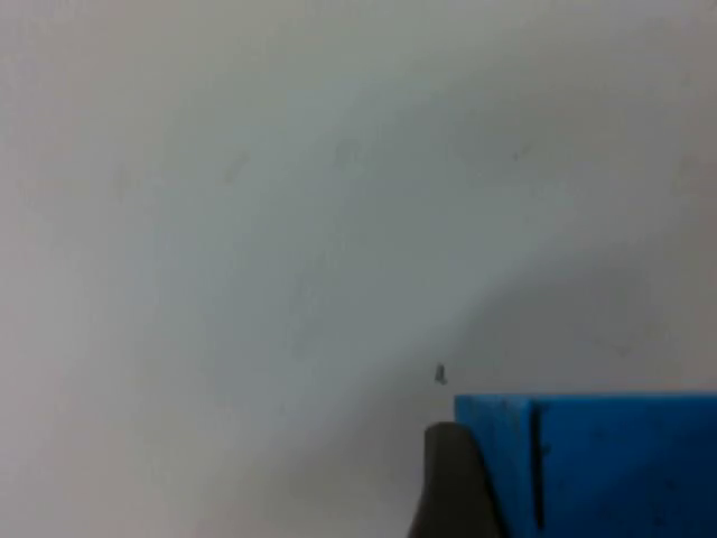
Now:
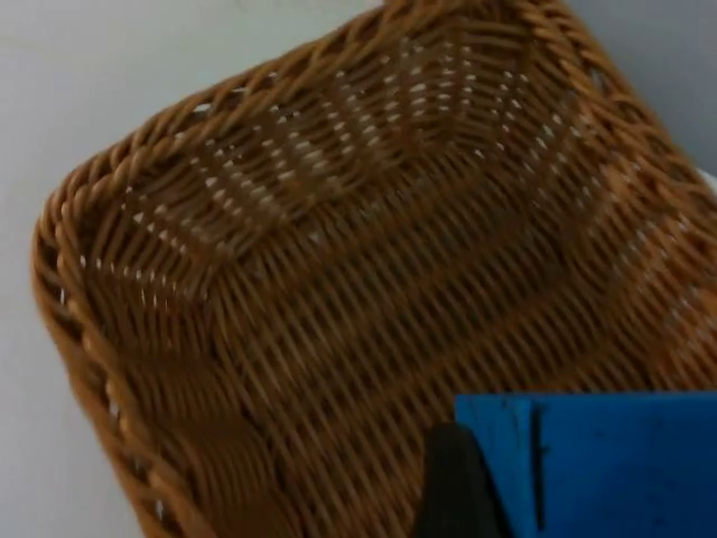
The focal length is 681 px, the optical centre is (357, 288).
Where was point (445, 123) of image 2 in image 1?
out of view
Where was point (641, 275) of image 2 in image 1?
out of view
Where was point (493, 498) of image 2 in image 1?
on the gripper
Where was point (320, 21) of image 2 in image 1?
out of view
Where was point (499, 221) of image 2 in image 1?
out of view
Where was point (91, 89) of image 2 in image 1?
out of view
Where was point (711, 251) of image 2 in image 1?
out of view
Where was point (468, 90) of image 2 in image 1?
out of view
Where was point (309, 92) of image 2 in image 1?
out of view
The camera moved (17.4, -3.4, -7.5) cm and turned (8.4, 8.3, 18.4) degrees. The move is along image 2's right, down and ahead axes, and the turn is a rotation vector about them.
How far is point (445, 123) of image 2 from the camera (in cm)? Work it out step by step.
In image 1: out of view, so can't triangulate
Depth by eye ≈ 26.3 cm
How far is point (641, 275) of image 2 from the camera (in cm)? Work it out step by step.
In image 1: out of view, so can't triangulate
Depth by eye ≈ 23.2 cm
